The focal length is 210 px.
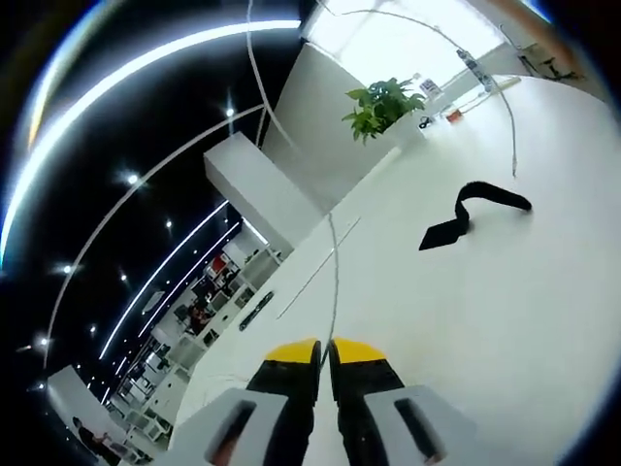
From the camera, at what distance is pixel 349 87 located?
191.0 cm

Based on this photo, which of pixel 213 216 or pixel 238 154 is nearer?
pixel 238 154

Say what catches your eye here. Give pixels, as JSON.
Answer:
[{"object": "thin white earphone cable", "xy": [336, 275]}, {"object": "white desktop", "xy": [505, 320]}]

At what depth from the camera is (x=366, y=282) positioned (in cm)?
21.3

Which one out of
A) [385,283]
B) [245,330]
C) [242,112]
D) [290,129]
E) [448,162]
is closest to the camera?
[385,283]

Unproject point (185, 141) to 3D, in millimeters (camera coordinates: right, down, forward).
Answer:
(-1907, -1473, 2171)

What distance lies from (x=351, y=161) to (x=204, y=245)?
3986 mm

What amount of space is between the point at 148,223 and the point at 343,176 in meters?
3.562

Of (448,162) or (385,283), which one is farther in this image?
(448,162)

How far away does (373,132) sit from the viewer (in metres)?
0.803

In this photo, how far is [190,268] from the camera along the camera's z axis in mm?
4318

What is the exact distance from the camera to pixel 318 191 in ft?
12.171

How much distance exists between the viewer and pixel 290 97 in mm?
2466

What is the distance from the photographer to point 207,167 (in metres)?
2.677

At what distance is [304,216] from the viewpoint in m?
2.921

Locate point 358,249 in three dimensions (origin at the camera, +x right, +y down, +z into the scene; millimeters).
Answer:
(58, 7, 313)

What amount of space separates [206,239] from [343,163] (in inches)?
149.35

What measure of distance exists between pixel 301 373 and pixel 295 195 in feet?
9.749
